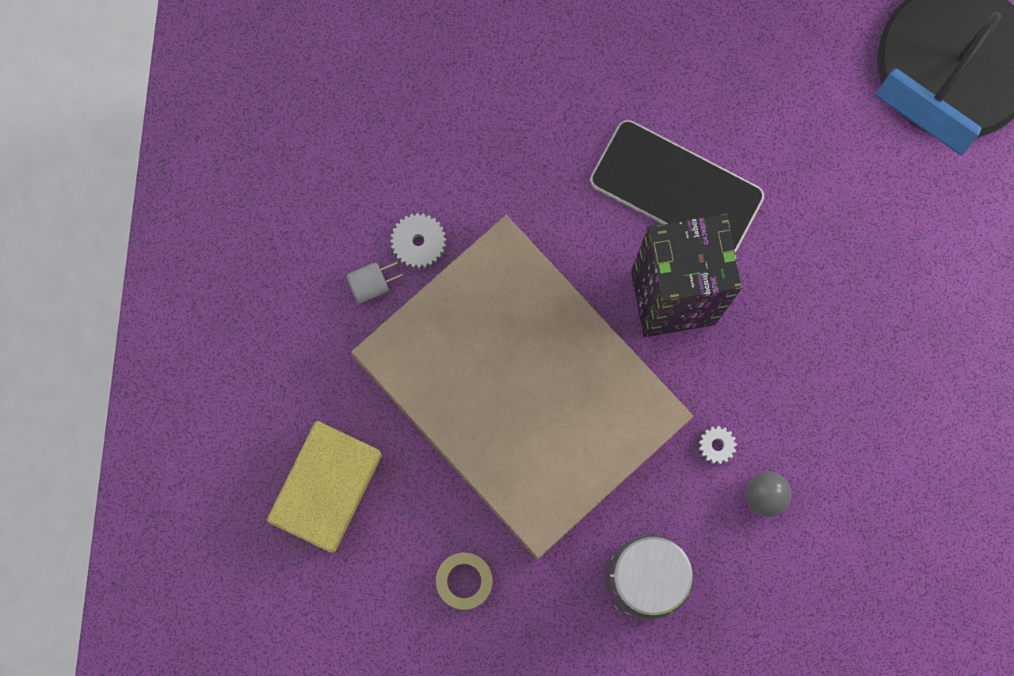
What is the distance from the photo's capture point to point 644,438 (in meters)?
1.761

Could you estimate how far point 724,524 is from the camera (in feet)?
5.877

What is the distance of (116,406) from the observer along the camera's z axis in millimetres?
1803

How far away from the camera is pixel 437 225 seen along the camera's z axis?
1822 millimetres

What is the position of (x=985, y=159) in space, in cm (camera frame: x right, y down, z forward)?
(46.6, -17.4, 184.9)

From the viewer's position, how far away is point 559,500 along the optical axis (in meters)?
1.751

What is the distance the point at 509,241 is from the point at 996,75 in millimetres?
503

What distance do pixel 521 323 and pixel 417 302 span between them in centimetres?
10.0

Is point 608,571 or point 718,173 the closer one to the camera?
point 608,571

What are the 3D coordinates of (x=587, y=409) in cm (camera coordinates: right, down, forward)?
(7.5, 6.7, 176.5)

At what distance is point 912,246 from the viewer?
6.021ft

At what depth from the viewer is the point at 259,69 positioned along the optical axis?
1.856 metres

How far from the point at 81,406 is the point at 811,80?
49.90 inches

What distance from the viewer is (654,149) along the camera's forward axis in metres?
1.839

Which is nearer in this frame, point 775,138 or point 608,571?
point 608,571

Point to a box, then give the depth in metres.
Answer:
(685, 275), 1.629 metres

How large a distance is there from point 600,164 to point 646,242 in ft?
0.645
